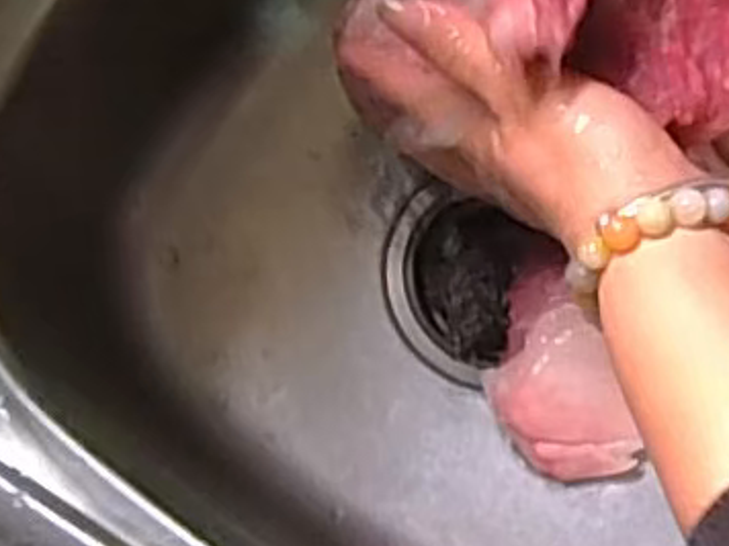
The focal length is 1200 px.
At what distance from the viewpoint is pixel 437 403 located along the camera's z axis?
53.8 centimetres

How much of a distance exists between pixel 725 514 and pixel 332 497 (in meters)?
0.262

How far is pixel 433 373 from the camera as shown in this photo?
0.542m

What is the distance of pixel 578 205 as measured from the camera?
1.127 feet

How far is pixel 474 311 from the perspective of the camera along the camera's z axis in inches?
20.49

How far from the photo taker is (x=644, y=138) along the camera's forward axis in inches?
13.44

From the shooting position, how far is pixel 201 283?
54.7 centimetres

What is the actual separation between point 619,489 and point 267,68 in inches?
9.77

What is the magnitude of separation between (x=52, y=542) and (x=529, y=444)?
0.203 metres

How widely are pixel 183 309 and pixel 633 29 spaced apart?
0.255m

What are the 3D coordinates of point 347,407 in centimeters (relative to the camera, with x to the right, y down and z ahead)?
(-0.7, 6.0, 53.8)

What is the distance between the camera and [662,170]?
33.6 cm

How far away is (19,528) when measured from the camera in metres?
0.390

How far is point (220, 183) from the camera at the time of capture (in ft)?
1.820

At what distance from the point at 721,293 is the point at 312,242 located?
0.274 meters

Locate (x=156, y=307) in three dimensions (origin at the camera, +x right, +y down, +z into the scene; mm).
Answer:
(-90, 15, 537)

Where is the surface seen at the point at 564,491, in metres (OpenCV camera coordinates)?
(0.088, 0.096, 0.522)

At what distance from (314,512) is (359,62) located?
0.647ft
